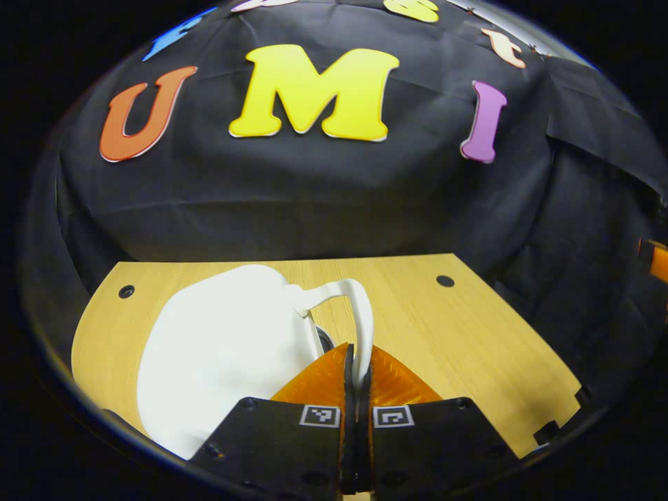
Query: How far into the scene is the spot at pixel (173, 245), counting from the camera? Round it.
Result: 47 cm
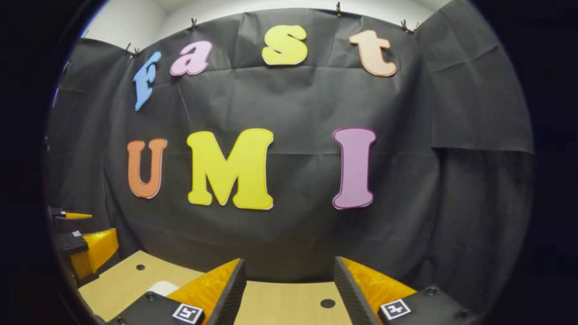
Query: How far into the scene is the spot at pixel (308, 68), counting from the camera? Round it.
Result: 73 cm
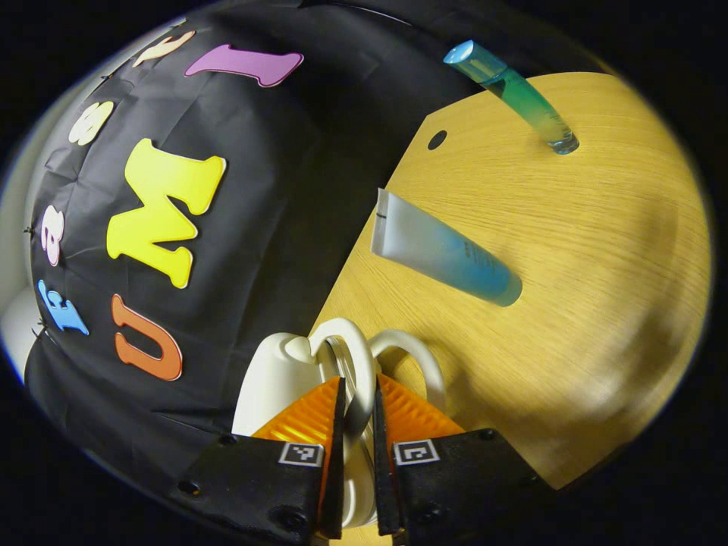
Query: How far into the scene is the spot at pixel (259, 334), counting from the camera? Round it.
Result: 50 cm
